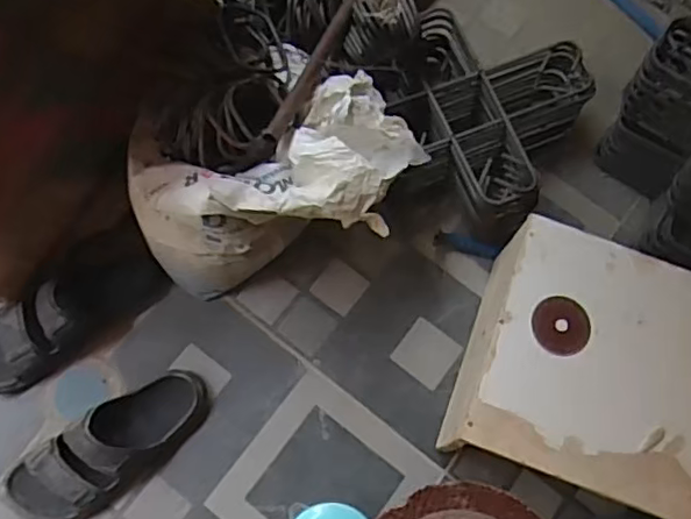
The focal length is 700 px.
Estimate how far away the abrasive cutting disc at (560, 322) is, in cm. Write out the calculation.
Endpoints: (531, 325), (591, 325)
Physical size ≈ 7.7 cm
Apparent size = 591 - 531 = 60 px
Distance = focal length · physical size / apparent size = 700 · 7.7 / 60 = 89.8 cm
